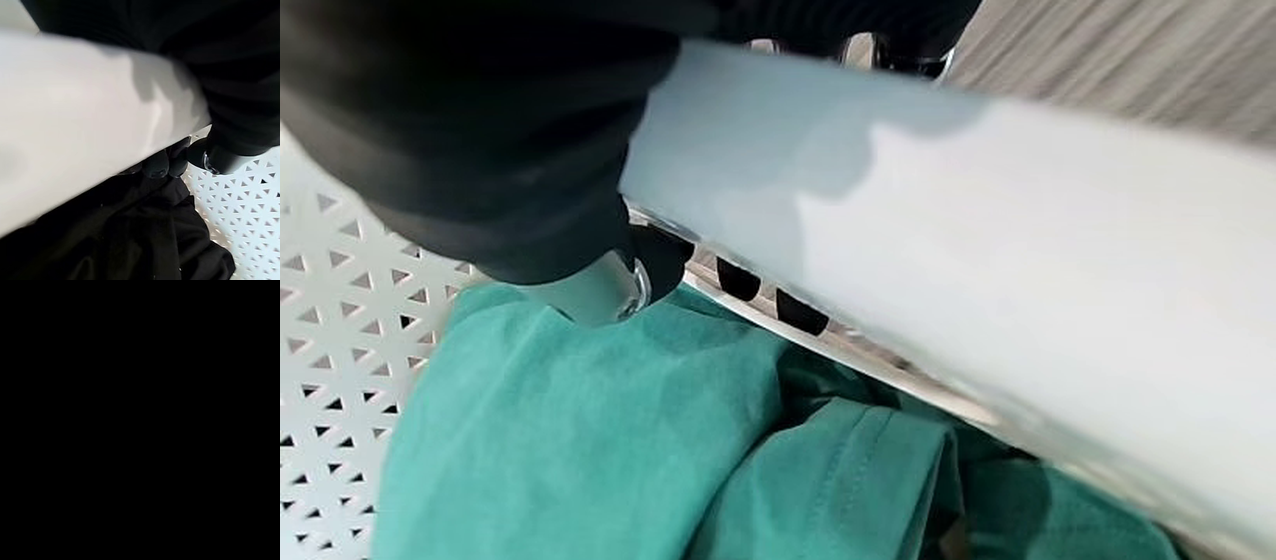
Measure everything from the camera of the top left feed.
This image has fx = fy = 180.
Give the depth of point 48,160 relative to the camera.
4.9 cm
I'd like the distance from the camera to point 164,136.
7.2 cm
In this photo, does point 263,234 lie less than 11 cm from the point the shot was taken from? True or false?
false
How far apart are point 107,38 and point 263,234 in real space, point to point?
24.6 cm
